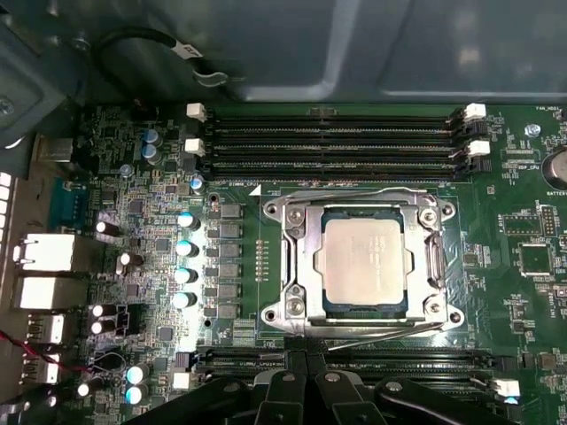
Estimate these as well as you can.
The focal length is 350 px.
Operator: Range to the spot at <419, 73>? No need to be exact.
Robot: About 7 inches from the camera.
Operator: Range to the spot at <48, 155>? No need to be exact.
Robot: About 7 inches from the camera.
Operator: Range to the spot at <267, 114>? No need to be exact.
Robot: About 8 inches from the camera.
Operator: Range to the spot at <239, 137>? No need to be exact.
Robot: About 8 inches from the camera.
